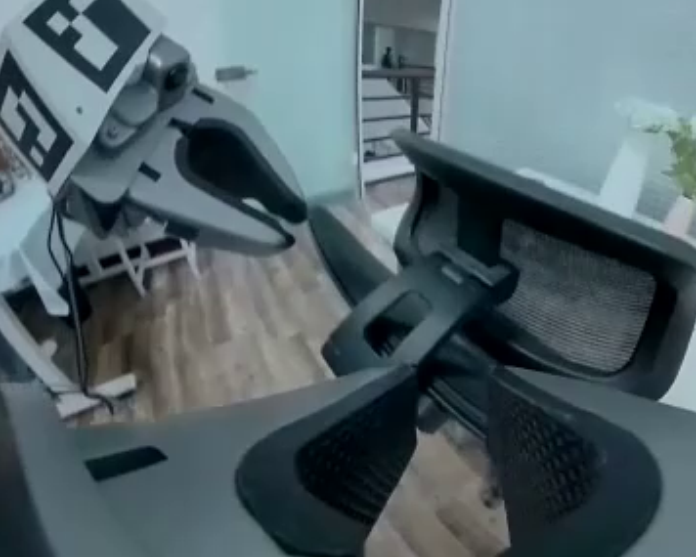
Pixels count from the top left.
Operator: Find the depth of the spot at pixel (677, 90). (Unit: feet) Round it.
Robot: Relative to the camera, the spot at pixel (677, 90) sits at a depth of 1 ft.
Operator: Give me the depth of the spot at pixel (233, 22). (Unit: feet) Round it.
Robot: From the lens, the spot at pixel (233, 22) is about 4 ft away.
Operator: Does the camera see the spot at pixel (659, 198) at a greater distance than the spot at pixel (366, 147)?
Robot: No.
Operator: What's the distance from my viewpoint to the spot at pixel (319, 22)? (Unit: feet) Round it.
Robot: Looking through the camera, the spot at pixel (319, 22) is about 4 ft away.
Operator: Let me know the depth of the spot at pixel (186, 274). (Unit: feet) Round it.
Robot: The z-distance from the camera to the spot at pixel (186, 274) is 5 ft.
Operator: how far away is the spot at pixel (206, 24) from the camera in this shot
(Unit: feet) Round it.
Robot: Relative to the camera, the spot at pixel (206, 24) sits at a depth of 4 ft.
